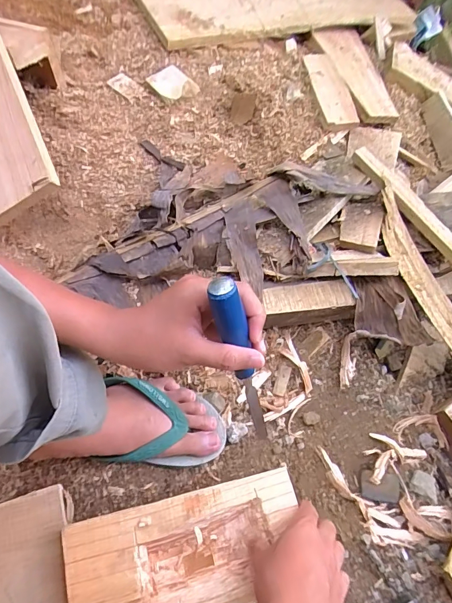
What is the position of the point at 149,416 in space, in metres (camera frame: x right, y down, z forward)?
(-0.091, 0.138, 0.473)

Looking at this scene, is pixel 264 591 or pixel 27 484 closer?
pixel 264 591

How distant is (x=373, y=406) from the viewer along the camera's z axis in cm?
57.3

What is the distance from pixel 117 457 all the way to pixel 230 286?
0.292 meters

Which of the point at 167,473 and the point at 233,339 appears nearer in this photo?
the point at 233,339

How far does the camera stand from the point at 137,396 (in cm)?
50.7

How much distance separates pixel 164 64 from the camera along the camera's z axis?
0.708 metres

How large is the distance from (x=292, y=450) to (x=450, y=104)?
0.759 metres

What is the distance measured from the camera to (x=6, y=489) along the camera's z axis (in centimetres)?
49.2

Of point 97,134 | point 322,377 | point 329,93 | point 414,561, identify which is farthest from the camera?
point 329,93

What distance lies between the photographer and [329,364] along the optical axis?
1.987 feet

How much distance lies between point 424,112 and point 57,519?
0.952 metres

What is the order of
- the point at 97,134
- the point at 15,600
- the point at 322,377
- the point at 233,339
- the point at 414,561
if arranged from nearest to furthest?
the point at 233,339
the point at 15,600
the point at 414,561
the point at 322,377
the point at 97,134

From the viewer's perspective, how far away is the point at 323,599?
0.336 m

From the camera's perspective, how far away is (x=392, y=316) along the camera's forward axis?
0.572 m

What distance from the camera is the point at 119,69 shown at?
2.332ft

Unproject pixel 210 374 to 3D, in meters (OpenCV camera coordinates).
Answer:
(-0.022, 0.102, 0.553)

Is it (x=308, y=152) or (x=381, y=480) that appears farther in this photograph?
(x=308, y=152)

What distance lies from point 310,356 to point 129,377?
10.51 inches

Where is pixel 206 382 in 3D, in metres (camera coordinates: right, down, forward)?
(-0.028, 0.114, 0.552)

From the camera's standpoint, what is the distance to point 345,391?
581 mm

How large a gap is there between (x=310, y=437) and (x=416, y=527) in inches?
6.43

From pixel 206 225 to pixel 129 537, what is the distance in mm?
402
